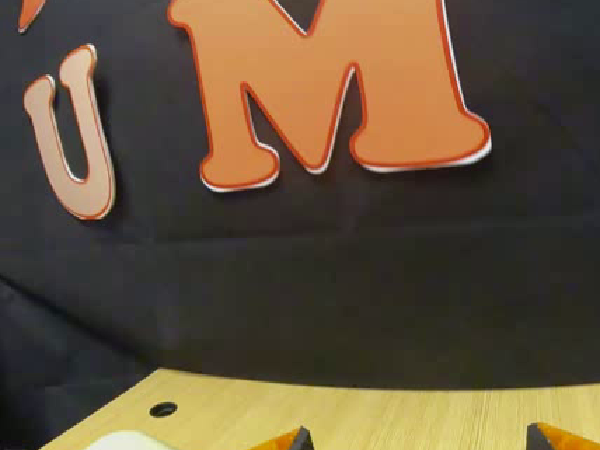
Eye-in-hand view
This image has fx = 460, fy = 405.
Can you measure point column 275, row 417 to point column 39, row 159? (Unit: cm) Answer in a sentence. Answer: The distance of point column 275, row 417 from point column 39, row 159 is about 63.1 cm.
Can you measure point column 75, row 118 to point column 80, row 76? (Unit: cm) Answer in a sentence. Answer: The distance of point column 75, row 118 from point column 80, row 76 is about 7.5 cm.
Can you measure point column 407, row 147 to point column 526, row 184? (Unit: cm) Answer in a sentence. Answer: The distance of point column 407, row 147 from point column 526, row 184 is about 12.8 cm.
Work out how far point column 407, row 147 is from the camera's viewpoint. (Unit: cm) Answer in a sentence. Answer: The camera sees point column 407, row 147 at a depth of 43.8 cm.
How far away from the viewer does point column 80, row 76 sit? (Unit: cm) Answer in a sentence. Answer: Measured from the camera, point column 80, row 76 is 60.8 cm away.
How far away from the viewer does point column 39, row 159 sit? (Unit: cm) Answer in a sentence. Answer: Point column 39, row 159 has a depth from the camera of 71.4 cm.
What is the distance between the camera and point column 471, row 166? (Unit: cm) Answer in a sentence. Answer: The depth at point column 471, row 166 is 42.1 cm.
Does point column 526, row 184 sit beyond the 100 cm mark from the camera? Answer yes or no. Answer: no
